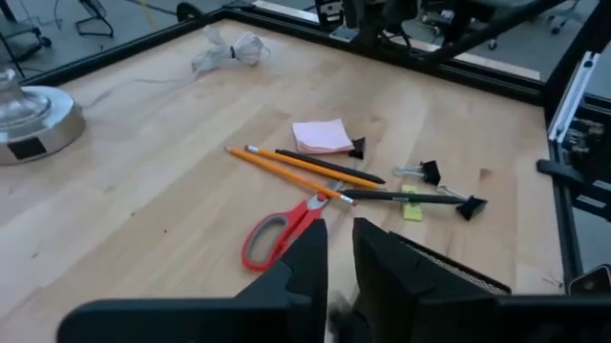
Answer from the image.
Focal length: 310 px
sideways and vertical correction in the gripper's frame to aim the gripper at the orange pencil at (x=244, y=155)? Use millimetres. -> Left 92 millimetres; down 57 millimetres
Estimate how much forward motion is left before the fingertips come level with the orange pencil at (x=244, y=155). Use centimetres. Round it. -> Approximately 28 centimetres
